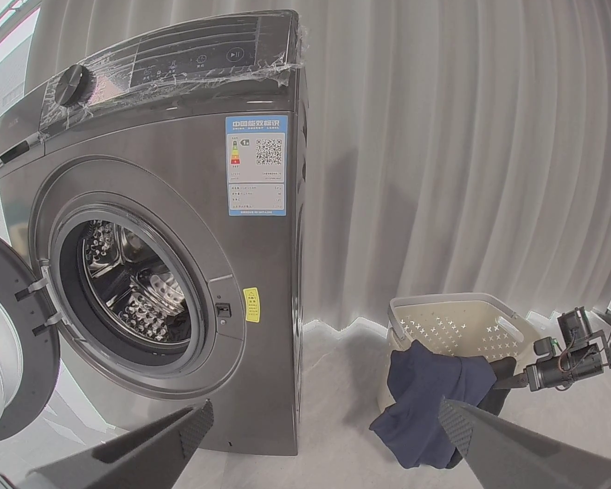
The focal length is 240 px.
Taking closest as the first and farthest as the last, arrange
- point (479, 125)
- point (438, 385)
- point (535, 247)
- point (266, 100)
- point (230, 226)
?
point (266, 100)
point (230, 226)
point (438, 385)
point (479, 125)
point (535, 247)

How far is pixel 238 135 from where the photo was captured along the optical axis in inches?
9.89

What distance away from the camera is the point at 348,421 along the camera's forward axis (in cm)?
57.4

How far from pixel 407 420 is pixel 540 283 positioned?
1.117m

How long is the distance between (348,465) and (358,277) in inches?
26.28

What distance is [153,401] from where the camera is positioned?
1.327 feet

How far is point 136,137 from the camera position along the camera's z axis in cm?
25.1

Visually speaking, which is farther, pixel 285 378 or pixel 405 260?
pixel 405 260

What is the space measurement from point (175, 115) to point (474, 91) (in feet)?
3.036

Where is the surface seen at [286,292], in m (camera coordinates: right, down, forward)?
(-0.025, 0.062, 0.308)

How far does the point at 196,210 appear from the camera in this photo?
0.922 feet

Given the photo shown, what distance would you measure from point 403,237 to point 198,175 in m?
0.763

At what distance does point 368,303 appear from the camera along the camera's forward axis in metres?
1.018

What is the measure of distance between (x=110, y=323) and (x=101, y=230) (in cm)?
29.7

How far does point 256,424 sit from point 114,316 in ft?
1.305

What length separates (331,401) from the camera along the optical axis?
64.6cm

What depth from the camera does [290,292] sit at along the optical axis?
0.310 meters

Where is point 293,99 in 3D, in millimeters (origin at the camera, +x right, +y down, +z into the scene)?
(-14, -156, 243)

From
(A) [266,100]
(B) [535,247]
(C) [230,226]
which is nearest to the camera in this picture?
(A) [266,100]

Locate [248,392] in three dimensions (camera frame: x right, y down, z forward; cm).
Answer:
(-10.6, 26.1, 37.4)

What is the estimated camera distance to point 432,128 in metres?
0.700

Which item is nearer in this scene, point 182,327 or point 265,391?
point 265,391

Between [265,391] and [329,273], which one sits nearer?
[265,391]
